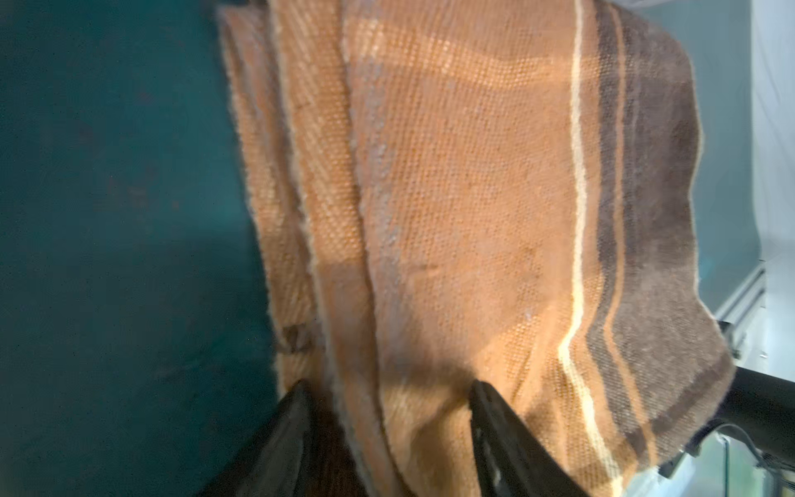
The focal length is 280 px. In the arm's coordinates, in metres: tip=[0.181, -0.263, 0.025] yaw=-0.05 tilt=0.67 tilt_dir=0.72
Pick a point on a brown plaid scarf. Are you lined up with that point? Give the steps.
Brown plaid scarf: pixel (470, 142)
Going straight down, the gripper lands at: (395, 400)
Error right in the picture: about 0.016 m
Error up in the picture: about 0.080 m
Picture right, in the arm's axes = (cos(yaw), sin(yaw)) = (cos(-0.05), sin(-0.05)) = (0.999, -0.050)
Picture up, in the arm's axes = (-sin(yaw), cos(yaw)) = (0.050, 0.999)
Move = error right * picture right + error up * picture up = 0.016 * (0.999, -0.050) + 0.080 * (0.050, 0.999) = (0.020, 0.079) m
Target = tip + move = (0.181, -0.263) + (0.020, 0.079) = (0.201, -0.184) m
Distance to move = sqrt(0.020^2 + 0.079^2) = 0.081 m
Lined up (within 0.02 m)? 0.081 >= 0.02, so no
